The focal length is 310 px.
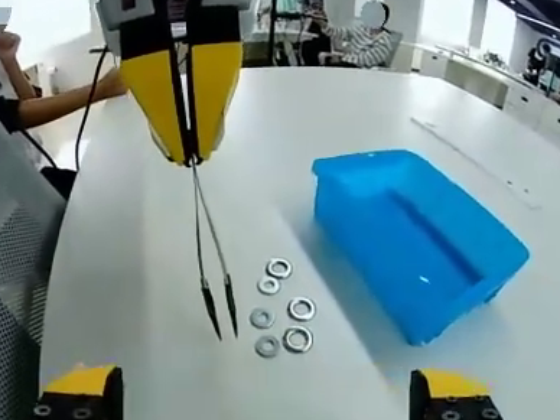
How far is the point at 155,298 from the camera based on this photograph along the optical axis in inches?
7.75

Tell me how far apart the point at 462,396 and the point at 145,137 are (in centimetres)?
46.1

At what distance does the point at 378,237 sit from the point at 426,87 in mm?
867

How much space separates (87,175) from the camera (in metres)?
0.33

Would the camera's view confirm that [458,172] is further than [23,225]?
Yes

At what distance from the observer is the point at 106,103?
1.889ft

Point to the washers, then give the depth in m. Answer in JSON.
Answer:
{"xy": [305, 309], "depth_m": 0.199}

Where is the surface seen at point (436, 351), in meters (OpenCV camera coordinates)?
(0.108, 0.094, 0.172)

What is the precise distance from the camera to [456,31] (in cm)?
415.5

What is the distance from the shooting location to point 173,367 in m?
0.16

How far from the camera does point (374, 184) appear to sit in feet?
0.96

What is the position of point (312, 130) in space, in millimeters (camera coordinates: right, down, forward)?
(49, -119, 445)

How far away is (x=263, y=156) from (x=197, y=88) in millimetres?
263

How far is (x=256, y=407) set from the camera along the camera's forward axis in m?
0.14

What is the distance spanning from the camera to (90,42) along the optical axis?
10.260ft

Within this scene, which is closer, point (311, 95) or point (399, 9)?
point (311, 95)

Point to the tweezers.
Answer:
(230, 293)

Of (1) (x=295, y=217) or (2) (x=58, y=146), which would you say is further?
(2) (x=58, y=146)

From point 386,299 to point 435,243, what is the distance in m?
0.10
